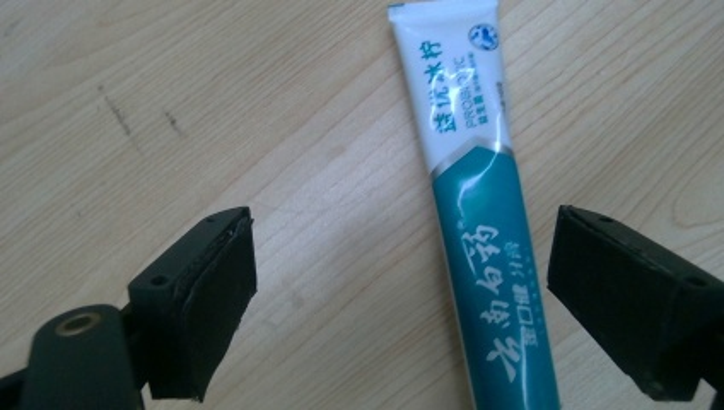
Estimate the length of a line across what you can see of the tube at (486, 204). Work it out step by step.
Physical size ~ 3.2 cm
Opposite edges: (437, 212), (523, 199)
Size in pixels = sqrt((523 - 437)**2 + (212 - 199)**2) = 87 px
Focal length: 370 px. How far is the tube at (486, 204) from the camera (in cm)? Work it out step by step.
Depth = focal length * physical size / size in pixels = 370 * 3.2 / 87 = 13.6 cm
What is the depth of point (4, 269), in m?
0.178
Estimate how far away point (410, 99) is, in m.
0.152
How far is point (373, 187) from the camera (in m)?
0.162
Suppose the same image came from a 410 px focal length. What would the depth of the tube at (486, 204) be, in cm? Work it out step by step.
Depth = focal length * physical size / size in pixels = 410 * 3.2 / 87 = 15.1 cm
